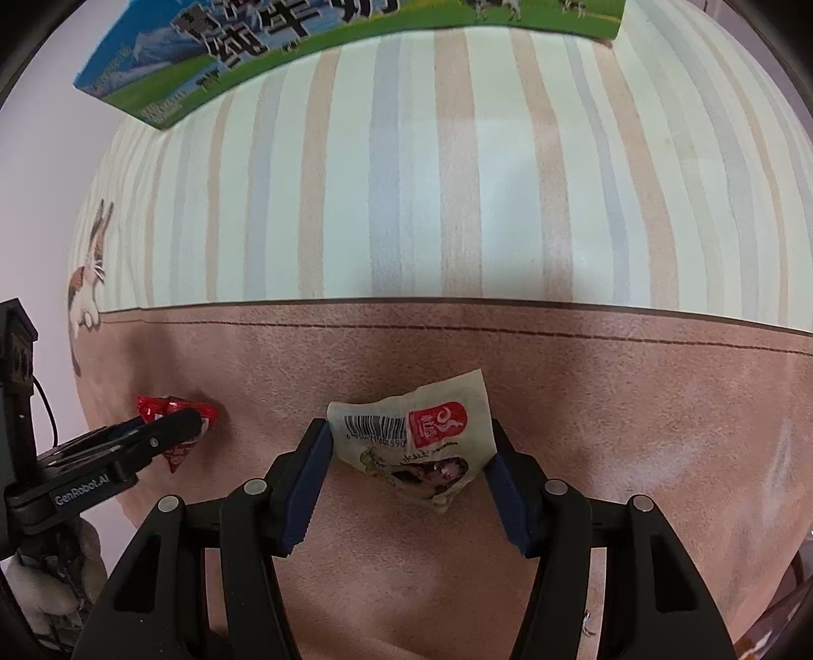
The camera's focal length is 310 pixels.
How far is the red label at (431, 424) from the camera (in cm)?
9.8
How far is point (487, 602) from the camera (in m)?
0.121
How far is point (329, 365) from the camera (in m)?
0.142
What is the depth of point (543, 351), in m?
0.110
